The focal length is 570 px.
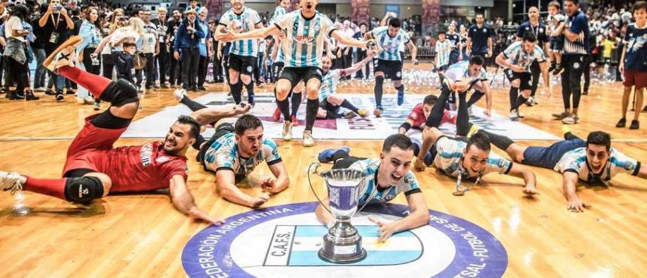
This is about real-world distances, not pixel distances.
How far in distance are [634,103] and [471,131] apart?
3.85 metres

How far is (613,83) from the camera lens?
46.5ft

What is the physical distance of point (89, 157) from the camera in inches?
153

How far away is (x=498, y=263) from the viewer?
2.79 meters

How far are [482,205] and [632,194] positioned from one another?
4.01ft

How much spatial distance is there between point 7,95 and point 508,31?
66.5ft

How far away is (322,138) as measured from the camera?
630 centimetres

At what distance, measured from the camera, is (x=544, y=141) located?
6152mm

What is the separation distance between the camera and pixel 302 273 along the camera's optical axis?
2.62m

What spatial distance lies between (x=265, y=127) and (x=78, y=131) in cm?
218

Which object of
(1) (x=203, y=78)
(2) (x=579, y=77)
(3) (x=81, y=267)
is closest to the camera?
(3) (x=81, y=267)

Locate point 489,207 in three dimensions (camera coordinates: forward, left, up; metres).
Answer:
(3.82, -1.11, -0.46)

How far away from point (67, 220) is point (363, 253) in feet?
6.10

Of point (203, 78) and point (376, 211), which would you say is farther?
point (203, 78)

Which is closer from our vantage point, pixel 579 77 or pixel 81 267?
pixel 81 267

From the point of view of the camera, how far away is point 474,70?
7.49 m

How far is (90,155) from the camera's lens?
390 cm

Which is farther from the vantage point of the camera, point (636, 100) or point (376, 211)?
point (636, 100)

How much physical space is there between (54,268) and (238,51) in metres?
5.46

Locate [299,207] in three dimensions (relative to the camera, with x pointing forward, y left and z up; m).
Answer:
(3.73, 0.16, -0.45)

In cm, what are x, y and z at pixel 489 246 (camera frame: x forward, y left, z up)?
(304, -89, -57)

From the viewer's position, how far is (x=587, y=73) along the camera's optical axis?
11.1 metres

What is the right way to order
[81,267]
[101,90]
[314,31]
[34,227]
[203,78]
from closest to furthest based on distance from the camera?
1. [81,267]
2. [34,227]
3. [101,90]
4. [314,31]
5. [203,78]
